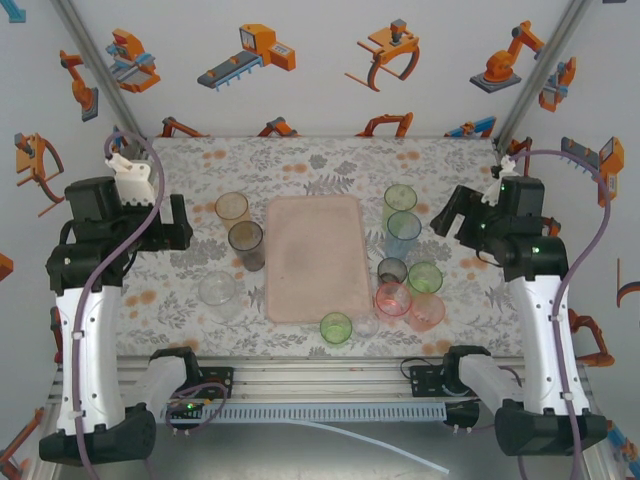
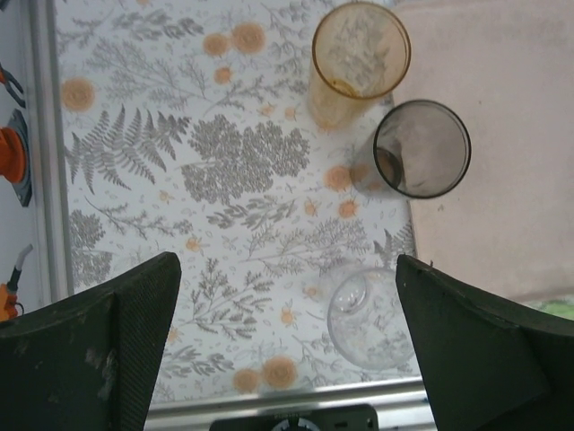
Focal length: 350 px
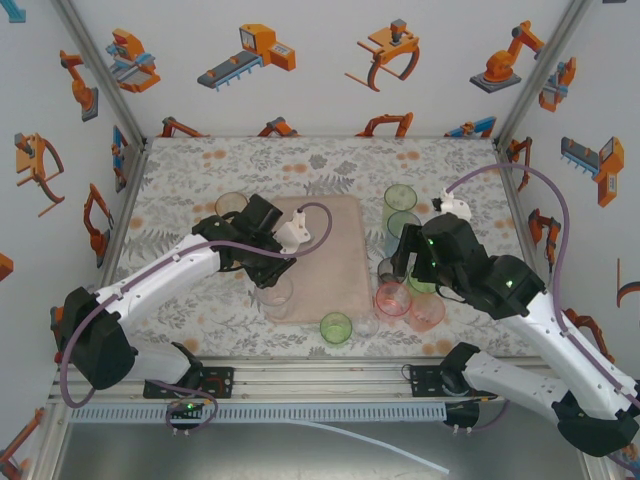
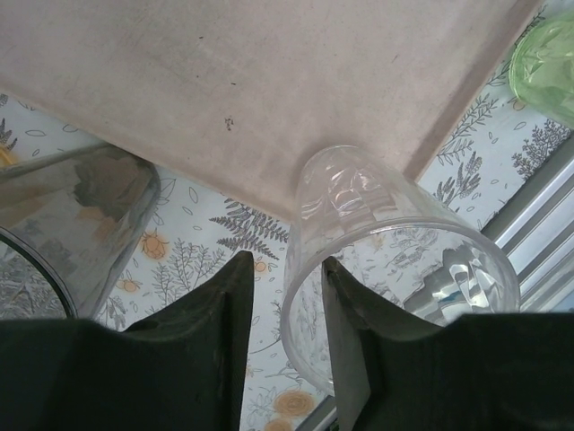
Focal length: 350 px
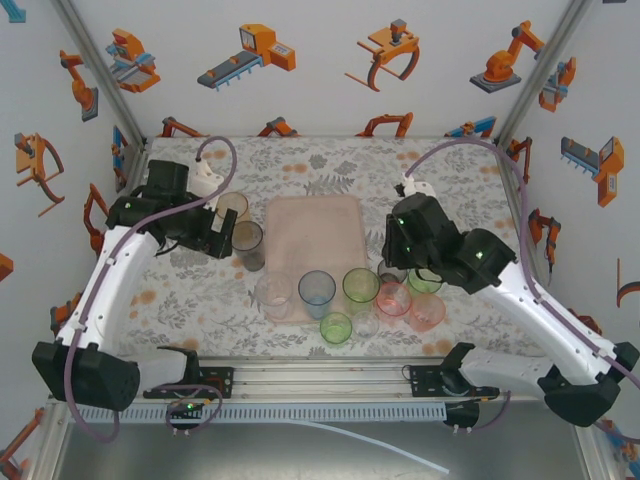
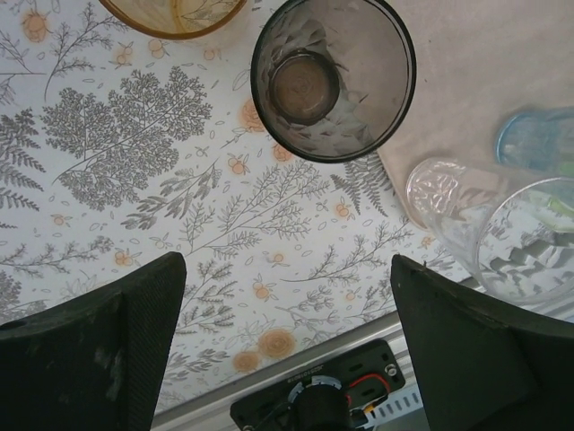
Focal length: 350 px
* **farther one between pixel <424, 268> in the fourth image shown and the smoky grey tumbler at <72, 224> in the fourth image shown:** pixel <424, 268> in the fourth image shown
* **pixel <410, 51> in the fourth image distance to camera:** 21.2 centimeters
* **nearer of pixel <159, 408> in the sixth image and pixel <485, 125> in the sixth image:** pixel <485, 125> in the sixth image
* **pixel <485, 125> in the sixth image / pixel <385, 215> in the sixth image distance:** 12.2 centimeters
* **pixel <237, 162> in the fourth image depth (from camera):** 24.0 centimeters
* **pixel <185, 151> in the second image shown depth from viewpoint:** 42.1 centimeters
